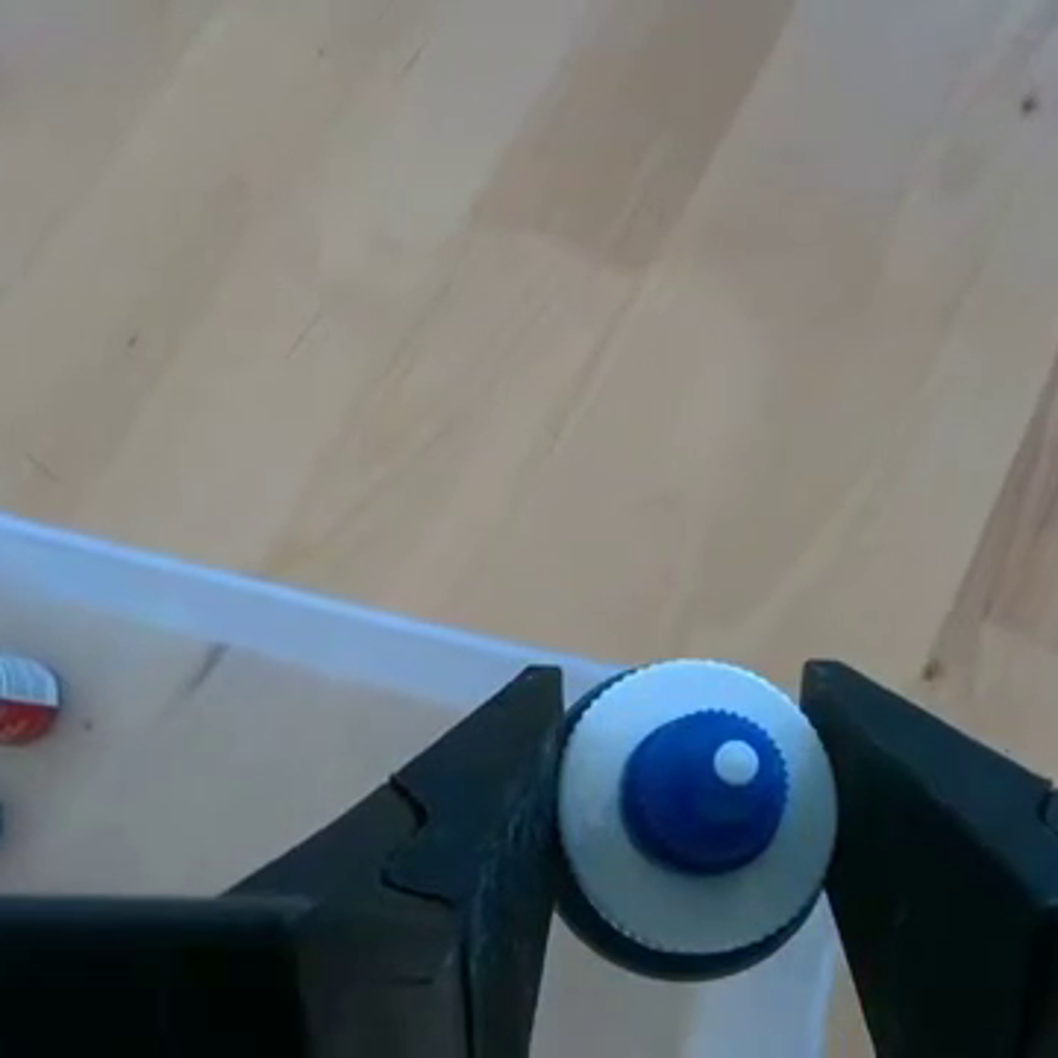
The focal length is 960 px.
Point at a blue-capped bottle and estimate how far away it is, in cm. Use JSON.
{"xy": [695, 815], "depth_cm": 8.3}
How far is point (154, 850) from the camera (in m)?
0.197
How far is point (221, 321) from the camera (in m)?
0.232
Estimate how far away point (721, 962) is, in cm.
8.6
